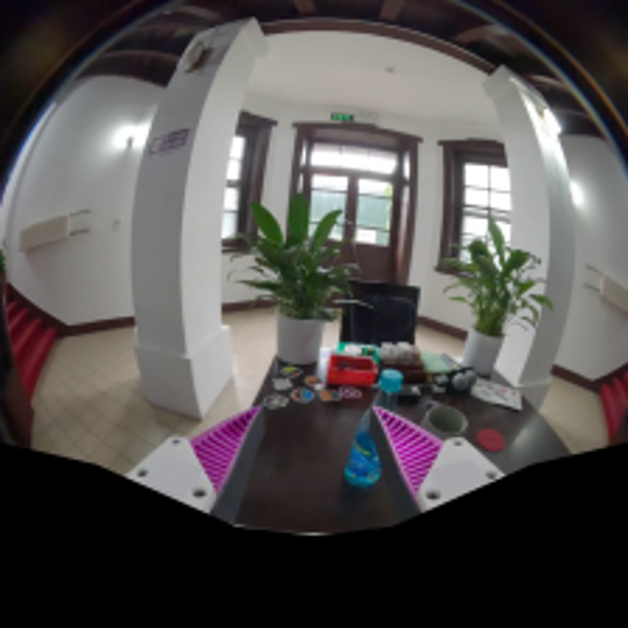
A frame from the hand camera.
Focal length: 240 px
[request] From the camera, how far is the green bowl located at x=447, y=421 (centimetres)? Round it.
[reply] 44 centimetres.
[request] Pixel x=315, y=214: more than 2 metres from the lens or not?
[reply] Yep.
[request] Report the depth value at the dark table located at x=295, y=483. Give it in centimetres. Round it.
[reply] 35 centimetres.
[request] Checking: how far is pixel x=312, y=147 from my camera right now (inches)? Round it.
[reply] 130 inches.
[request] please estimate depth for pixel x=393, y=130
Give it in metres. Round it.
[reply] 2.78 metres.
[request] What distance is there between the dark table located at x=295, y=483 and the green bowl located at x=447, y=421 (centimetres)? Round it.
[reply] 34 centimetres.
